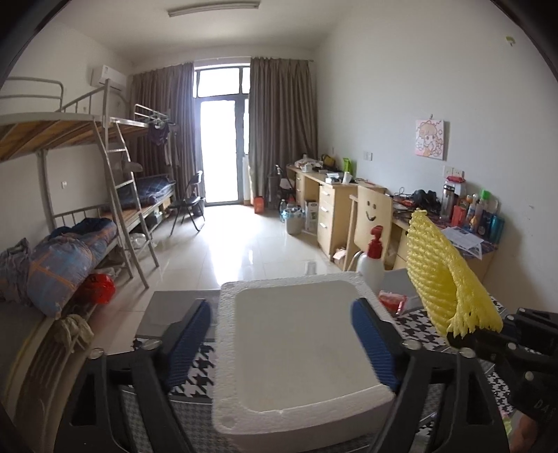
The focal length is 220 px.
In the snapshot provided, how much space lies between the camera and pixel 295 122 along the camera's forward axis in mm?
3307

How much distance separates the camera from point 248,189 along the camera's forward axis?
147.63 inches

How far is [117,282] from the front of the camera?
1.580 meters

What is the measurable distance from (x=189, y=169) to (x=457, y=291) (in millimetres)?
3749

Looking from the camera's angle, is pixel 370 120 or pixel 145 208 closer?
pixel 370 120

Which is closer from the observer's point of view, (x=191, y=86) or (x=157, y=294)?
(x=157, y=294)

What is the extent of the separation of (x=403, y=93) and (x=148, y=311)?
2159 mm

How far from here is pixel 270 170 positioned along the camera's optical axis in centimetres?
350.7

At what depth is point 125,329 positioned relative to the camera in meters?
1.130

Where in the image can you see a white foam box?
(289, 277)

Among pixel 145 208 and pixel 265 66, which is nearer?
pixel 145 208

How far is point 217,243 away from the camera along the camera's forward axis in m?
2.420

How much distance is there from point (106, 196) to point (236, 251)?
2.307 meters

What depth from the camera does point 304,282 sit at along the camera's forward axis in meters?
0.253

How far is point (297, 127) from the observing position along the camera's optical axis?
3346mm

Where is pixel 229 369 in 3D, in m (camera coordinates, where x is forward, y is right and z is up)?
(0.143, -0.040, -0.099)

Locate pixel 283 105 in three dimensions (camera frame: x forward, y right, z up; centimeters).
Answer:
(312.3, 4.4, 233.4)

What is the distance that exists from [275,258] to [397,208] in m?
1.313
